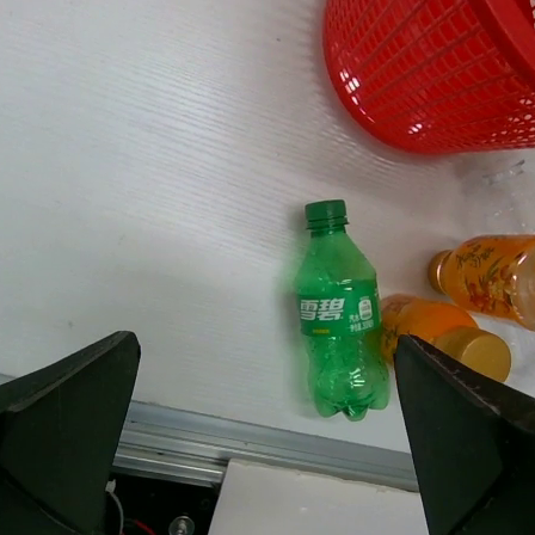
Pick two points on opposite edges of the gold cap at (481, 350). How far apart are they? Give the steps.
True size: about 4.2 cm
Edges: (446, 333), (510, 365)
Size in pixels = sqrt((510 - 446)^2 + (365 - 333)^2) = 72 px
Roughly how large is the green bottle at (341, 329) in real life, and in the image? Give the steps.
True size: about 15.9 cm
Edges: (325, 201), (353, 420)
Size in pixels = sqrt((353 - 325)^2 + (420 - 201)^2) = 221 px
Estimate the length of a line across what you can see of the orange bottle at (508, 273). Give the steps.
True size: about 5.6 cm
Edges: (508, 235), (508, 319)
Size in pixels = 319 - 235 = 84 px
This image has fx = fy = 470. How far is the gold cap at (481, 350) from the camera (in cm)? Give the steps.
Distance = focal length * true size / size in pixels = 470 * 4.2 / 72 = 27.4 cm
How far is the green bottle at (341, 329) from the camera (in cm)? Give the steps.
Distance = focal length * true size / size in pixels = 470 * 15.9 / 221 = 33.8 cm
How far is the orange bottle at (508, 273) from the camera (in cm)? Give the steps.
Distance = focal length * true size / size in pixels = 470 * 5.6 / 84 = 31.3 cm
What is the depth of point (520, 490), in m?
0.073
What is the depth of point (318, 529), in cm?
39.3
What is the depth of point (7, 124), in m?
0.315
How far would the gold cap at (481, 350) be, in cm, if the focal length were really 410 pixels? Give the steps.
Distance = focal length * true size / size in pixels = 410 * 4.2 / 72 = 23.9 cm
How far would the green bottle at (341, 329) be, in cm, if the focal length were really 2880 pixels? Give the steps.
Distance = focal length * true size / size in pixels = 2880 * 15.9 / 221 = 207.2 cm
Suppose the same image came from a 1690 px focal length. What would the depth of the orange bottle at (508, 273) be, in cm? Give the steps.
Distance = focal length * true size / size in pixels = 1690 * 5.6 / 84 = 112.7 cm
